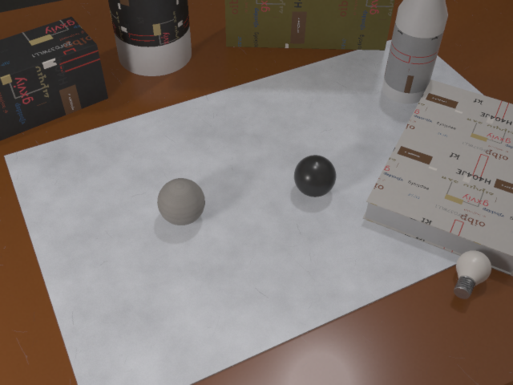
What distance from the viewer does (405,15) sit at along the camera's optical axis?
0.619 meters

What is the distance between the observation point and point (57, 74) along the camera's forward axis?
24.82 inches

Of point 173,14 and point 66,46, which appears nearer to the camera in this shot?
point 66,46

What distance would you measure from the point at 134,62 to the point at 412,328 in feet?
1.400

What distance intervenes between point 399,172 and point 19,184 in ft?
1.197

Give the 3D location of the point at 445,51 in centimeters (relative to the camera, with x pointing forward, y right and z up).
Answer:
(75.8, 23.2, 17.3)

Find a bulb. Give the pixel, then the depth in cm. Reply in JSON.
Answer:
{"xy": [470, 272], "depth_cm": 50.9}

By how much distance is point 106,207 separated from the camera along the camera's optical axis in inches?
22.78

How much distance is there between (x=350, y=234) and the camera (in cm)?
56.1

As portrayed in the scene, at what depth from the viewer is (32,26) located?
2.571ft

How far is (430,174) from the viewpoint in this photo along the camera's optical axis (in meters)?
0.579

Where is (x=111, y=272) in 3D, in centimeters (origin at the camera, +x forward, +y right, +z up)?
(52.9, -12.5, -6.9)

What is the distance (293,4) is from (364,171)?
0.226 meters

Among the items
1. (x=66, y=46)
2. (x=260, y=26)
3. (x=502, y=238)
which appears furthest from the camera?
(x=260, y=26)

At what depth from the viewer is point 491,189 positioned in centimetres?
56.7

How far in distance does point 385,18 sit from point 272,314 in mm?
397

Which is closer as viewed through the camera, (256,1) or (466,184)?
(466,184)

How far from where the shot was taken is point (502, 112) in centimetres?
64.0
